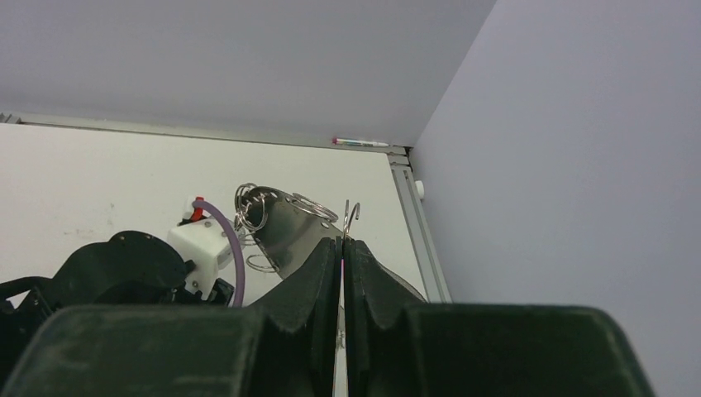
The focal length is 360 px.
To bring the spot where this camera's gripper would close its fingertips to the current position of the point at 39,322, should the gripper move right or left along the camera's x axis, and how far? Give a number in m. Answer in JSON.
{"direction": "left", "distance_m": 0.194}

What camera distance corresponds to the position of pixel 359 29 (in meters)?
0.582

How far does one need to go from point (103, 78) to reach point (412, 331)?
0.720 m

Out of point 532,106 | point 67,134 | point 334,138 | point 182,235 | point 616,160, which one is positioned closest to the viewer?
point 182,235

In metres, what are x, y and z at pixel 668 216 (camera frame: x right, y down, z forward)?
(0.302, 0.017, 0.334)

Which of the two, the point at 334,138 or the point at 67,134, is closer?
the point at 67,134

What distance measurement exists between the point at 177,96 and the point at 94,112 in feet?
0.504

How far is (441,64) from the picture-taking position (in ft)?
2.174

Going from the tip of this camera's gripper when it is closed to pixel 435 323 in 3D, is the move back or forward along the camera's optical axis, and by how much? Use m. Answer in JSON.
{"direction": "back", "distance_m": 0.117}

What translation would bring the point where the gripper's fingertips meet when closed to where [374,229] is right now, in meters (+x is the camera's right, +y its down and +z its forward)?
(0.051, 0.038, 0.497)

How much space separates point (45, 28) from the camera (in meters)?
0.508

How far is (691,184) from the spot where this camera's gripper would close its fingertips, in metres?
0.356

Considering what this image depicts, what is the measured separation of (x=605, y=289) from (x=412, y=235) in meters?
0.324

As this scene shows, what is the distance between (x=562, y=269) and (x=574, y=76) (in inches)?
9.37

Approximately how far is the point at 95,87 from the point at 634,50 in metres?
0.760

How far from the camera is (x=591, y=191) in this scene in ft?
1.344

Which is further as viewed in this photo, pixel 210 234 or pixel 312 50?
pixel 312 50

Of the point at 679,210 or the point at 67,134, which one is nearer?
the point at 679,210

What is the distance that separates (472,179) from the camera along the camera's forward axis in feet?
2.034

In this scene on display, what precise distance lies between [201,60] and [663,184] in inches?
24.92

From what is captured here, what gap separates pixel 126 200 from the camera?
553 millimetres

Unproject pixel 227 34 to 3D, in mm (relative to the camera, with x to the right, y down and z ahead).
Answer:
(-187, -255, 556)

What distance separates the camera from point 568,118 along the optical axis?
17.43 inches

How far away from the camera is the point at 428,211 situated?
747 mm

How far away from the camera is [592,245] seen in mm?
405

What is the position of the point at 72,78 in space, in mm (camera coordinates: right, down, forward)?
(-450, -194, 578)

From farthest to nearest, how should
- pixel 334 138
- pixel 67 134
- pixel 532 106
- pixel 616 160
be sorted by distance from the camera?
pixel 334 138 → pixel 67 134 → pixel 532 106 → pixel 616 160
